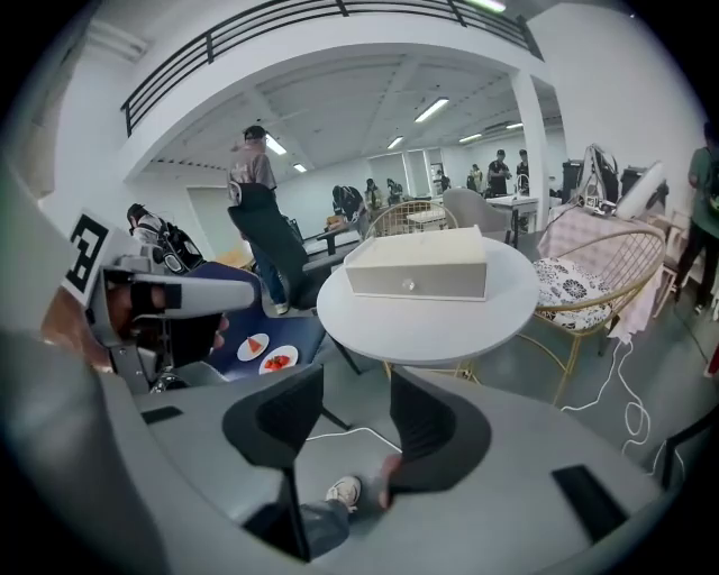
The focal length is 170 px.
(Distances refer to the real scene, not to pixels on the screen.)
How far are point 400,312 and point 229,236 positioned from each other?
14.625 ft

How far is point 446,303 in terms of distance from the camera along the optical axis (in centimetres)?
25.0

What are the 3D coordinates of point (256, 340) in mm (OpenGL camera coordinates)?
(-460, -250, -680)

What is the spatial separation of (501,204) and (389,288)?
8.431ft

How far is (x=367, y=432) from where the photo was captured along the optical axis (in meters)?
0.609

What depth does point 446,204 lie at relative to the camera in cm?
93.5

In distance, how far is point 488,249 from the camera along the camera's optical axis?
0.358 m

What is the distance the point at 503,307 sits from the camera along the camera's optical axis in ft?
0.664

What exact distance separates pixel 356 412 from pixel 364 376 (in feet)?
0.667

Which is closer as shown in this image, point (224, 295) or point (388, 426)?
point (224, 295)

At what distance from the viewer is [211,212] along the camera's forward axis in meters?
2.832

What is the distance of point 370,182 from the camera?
3.738 m

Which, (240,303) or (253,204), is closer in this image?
(240,303)

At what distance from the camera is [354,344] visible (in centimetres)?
23.9

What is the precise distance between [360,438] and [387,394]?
0.243 m

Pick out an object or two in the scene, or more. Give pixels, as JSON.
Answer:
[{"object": "shoe", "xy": [342, 490]}]

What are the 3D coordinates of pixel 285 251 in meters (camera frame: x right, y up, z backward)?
(-0.440, 0.208, -0.969)

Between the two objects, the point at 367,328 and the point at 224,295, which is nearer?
the point at 224,295
